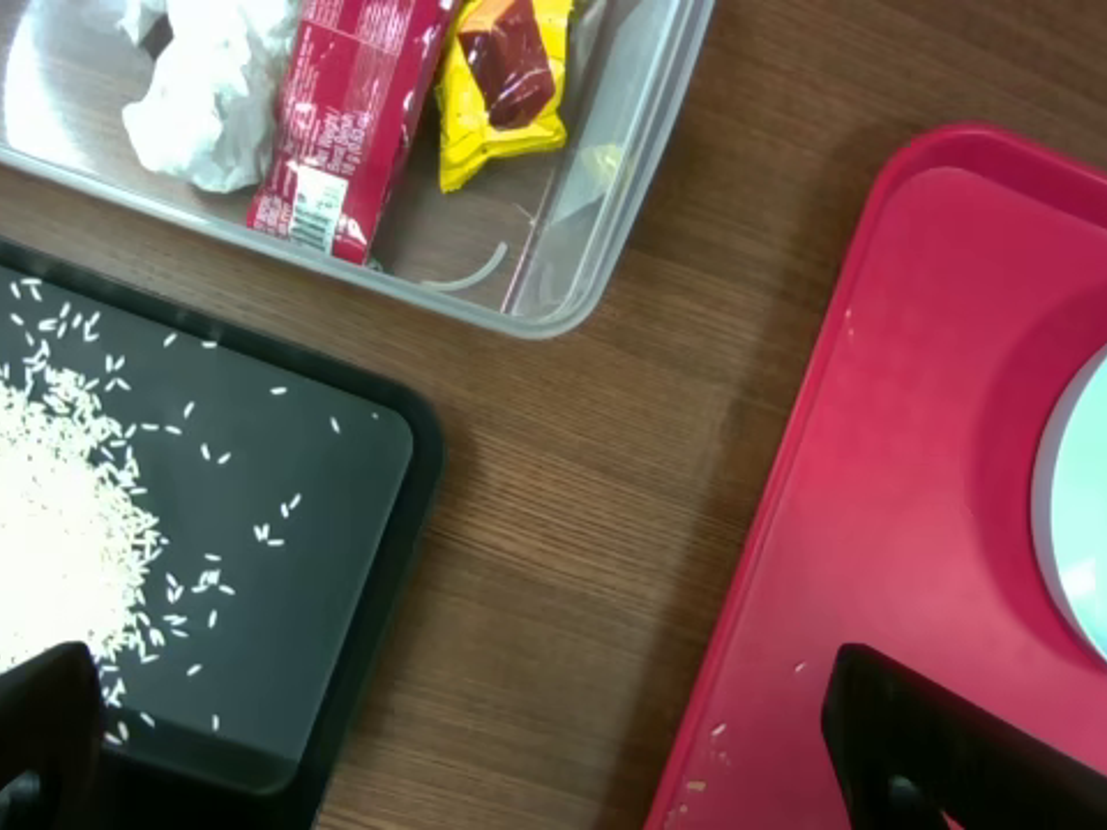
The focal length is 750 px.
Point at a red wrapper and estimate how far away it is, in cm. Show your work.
Position in the image: (367, 44)
Opposite edges: (283, 91), (412, 134)
Span in pixels = sqrt((412 - 283)^2 + (134 - 91)^2) = 136 px
Actual span ≈ 4.6 cm
Distance from the camera = focal length * actual span / span in pixels = 750 * 4.6 / 136 = 25.4 cm
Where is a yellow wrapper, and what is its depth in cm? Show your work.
Position in the image: (501, 88)
Opposite edges: (439, 95), (561, 95)
Span in pixels = 561 - 439 = 122 px
Actual span ≈ 4.5 cm
Distance from the camera = focal length * actual span / span in pixels = 750 * 4.5 / 122 = 27.7 cm
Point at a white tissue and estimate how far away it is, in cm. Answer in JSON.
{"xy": [199, 125], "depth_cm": 23.9}
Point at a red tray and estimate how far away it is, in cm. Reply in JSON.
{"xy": [1013, 257], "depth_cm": 32.7}
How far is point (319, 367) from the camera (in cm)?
29.4
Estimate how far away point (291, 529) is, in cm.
29.5
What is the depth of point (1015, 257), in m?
0.328
